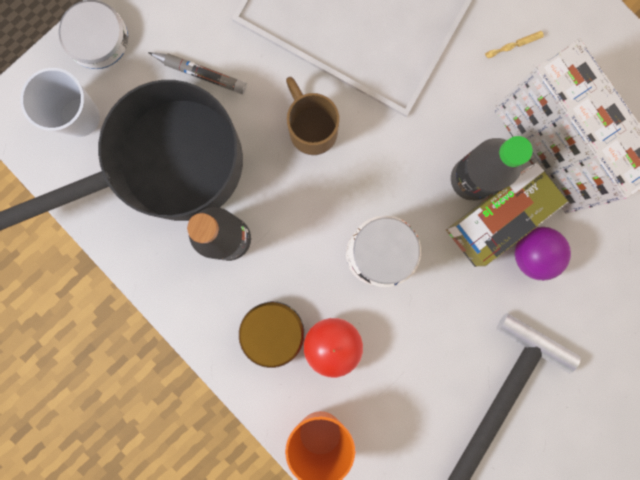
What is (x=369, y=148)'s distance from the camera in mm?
1011

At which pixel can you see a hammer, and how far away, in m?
(512, 388), 0.971 m

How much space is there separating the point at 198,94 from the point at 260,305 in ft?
0.92

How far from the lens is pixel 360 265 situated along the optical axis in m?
0.86

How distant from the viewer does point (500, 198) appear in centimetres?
93.6

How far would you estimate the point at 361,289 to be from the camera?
100.3cm

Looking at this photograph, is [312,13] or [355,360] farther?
[312,13]

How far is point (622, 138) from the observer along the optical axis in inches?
31.86

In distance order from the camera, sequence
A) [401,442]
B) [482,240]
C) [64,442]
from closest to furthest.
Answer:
1. [482,240]
2. [401,442]
3. [64,442]

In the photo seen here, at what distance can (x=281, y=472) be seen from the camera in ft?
5.96

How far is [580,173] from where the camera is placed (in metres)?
0.88

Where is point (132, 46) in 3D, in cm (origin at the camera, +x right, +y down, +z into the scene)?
(-25.4, -26.2, 101.8)

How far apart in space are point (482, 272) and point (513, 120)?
203 millimetres

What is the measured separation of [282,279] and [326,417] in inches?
7.94

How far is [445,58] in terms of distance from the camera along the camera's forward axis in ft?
3.33

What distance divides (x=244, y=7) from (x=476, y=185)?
398 millimetres

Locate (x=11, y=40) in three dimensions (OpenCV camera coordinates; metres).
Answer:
(-0.500, -0.324, 1.220)

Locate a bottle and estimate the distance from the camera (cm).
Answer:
[490,167], 83.7 cm
